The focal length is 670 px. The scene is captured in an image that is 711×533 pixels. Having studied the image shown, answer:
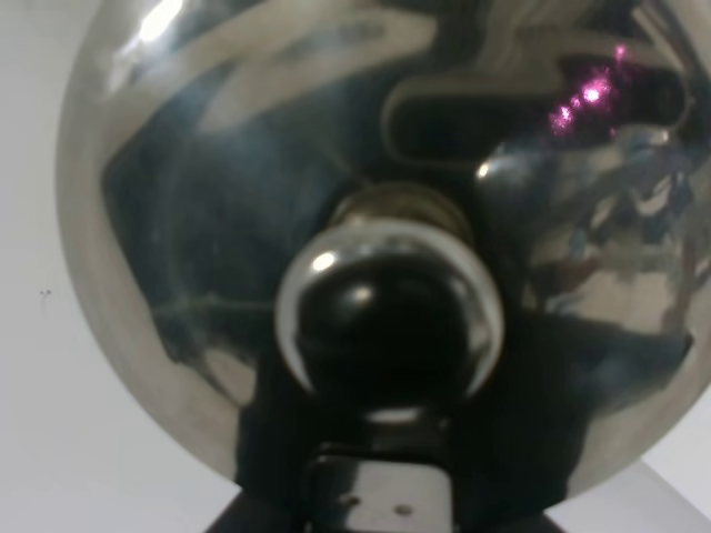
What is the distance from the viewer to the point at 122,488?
39.4cm

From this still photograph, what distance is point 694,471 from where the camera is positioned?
354mm

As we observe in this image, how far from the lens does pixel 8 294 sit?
373 millimetres

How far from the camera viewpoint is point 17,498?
38.5cm

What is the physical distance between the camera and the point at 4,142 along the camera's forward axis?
357mm

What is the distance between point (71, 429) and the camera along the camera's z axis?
1.290ft
